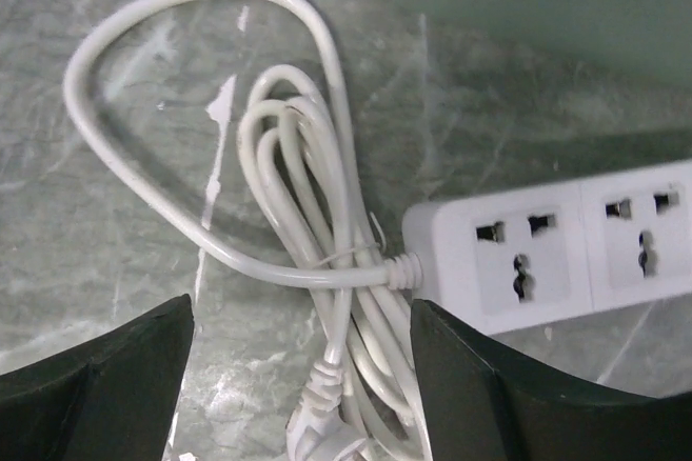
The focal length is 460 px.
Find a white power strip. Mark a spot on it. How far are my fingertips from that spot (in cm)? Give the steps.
Where the fingertips would meet: pixel (301, 308), depth ≈ 14.9 cm
White power strip: pixel (591, 253), depth ≈ 16.3 cm
Forward = object depth - fingertip depth = 16.3 - 14.9 = 1.4 cm
Right of the fingertips ≈ 10.3 cm
Down from the fingertips ≈ -1.8 cm
Distance = √(forward² + right² + down²) = √(1.4² + 10.3² + (-1.8)²) = 10.5 cm
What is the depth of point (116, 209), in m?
0.20
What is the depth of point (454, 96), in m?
0.20
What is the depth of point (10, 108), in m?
0.20
